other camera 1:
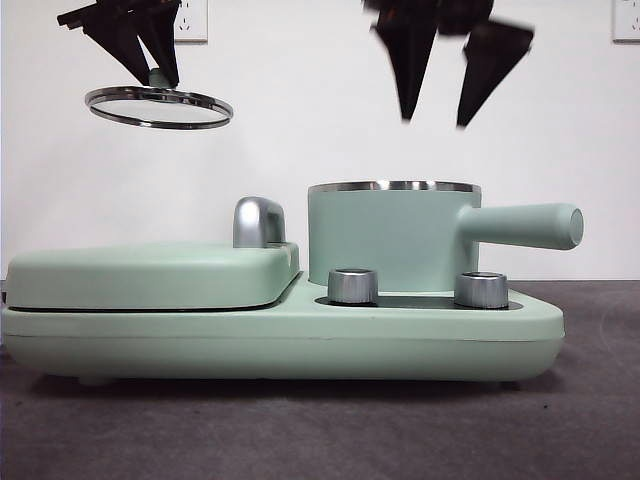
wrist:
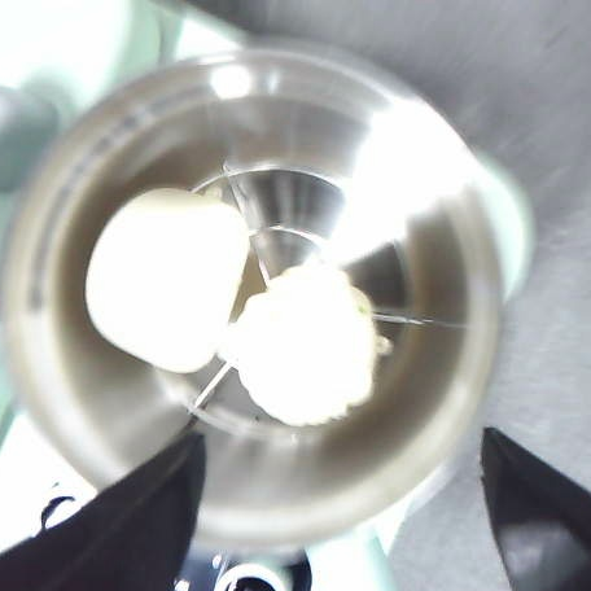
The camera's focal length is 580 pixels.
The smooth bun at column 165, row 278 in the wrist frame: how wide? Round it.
Approx. 0.05 meters
